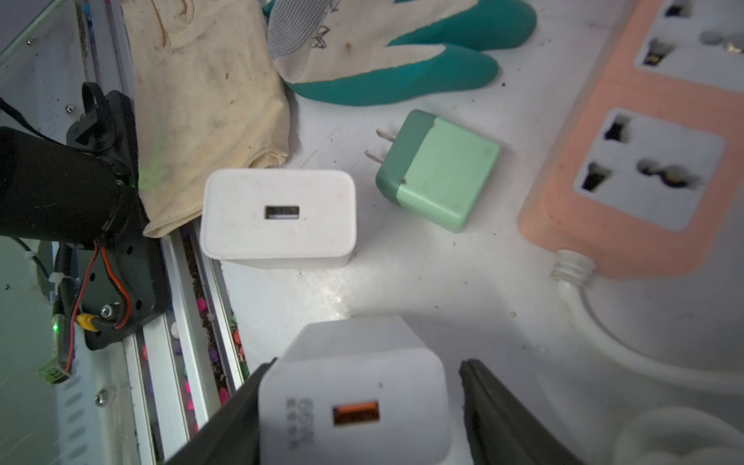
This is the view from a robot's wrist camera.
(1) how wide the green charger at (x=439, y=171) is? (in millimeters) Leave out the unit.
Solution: 44
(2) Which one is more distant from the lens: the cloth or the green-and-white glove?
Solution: cloth
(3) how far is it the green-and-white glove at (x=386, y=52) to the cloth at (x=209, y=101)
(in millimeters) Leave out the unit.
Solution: 142
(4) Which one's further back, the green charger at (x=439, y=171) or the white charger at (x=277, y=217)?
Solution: green charger
